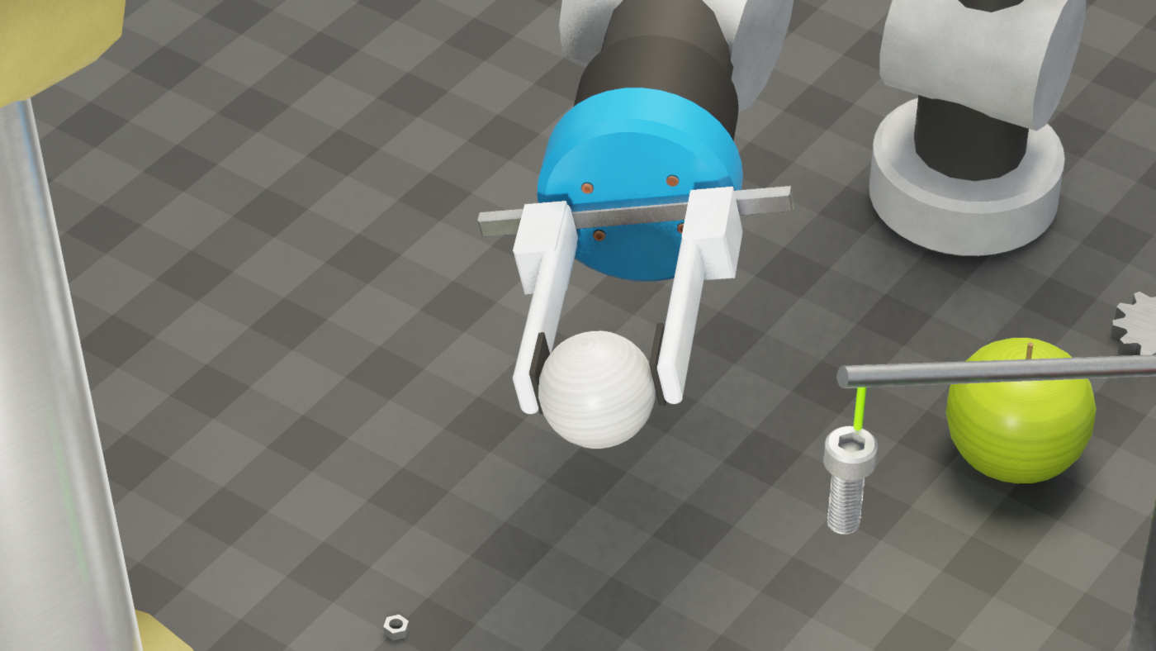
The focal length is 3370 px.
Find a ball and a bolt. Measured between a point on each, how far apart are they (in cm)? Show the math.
Ball: at (596, 389), depth ≈ 121.1 cm
Bolt: at (848, 475), depth ≈ 118.8 cm
Gap in the image plane ≈ 9.3 cm
Depth gap = 121.1 − 118.8 = 2.3 cm
Straight-line distance = √(gap in the image plane² + depth gap²) = √(9.3² + 2.3²) = 9.6 cm
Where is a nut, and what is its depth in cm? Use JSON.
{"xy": [394, 623], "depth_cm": 146.4}
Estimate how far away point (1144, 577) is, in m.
1.321
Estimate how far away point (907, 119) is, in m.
1.675
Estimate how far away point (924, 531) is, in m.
1.514
